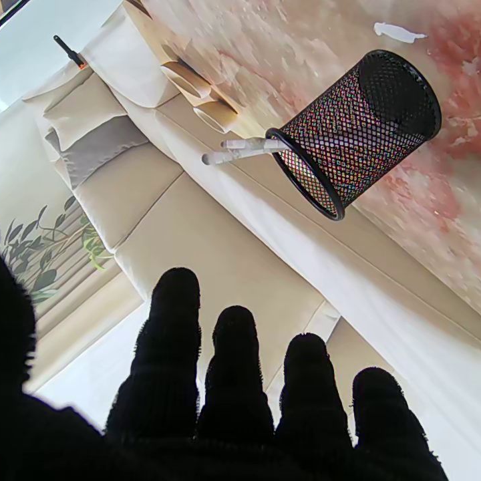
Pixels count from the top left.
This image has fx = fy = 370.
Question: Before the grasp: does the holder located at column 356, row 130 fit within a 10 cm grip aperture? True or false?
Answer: True.

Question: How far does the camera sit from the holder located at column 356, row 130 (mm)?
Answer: The camera is separated from the holder located at column 356, row 130 by 268 mm.

